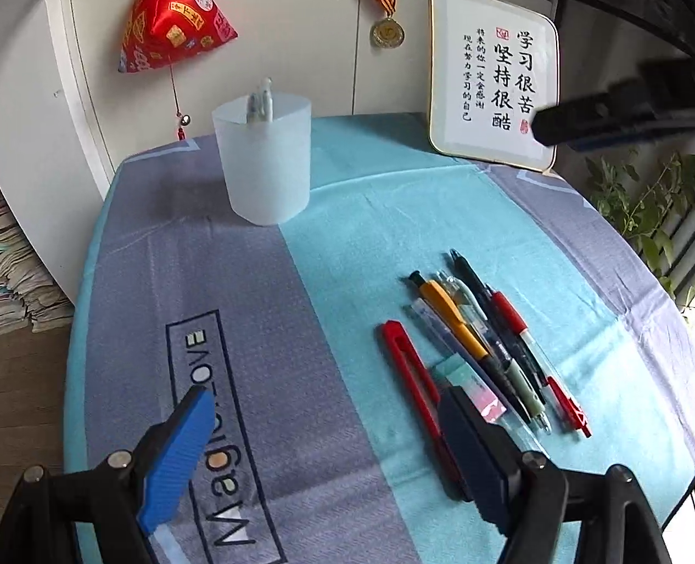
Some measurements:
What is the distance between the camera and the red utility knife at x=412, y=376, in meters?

0.189

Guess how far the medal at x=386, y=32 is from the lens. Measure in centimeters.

52.2

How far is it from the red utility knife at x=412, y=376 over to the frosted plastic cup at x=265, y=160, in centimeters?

18.2

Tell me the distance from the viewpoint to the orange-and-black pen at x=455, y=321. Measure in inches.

8.4

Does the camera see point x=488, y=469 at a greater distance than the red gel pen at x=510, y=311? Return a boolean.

False

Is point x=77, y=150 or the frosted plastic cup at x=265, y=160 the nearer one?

frosted plastic cup at x=265, y=160

